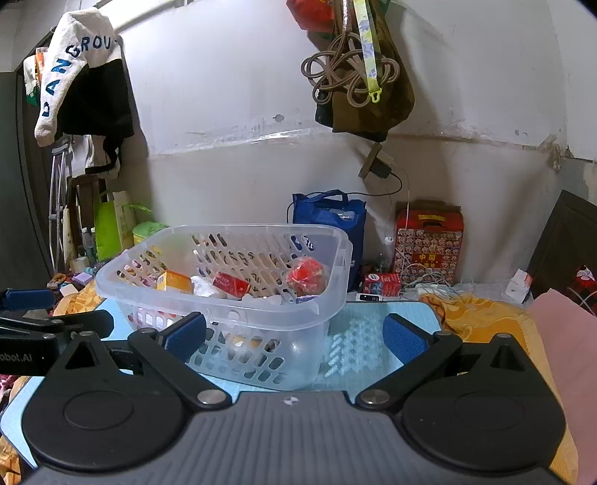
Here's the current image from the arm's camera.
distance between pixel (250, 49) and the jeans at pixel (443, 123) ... no jeans visible
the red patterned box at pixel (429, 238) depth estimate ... 0.928 m
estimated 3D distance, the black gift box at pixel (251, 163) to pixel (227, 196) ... not in view
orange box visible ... yep
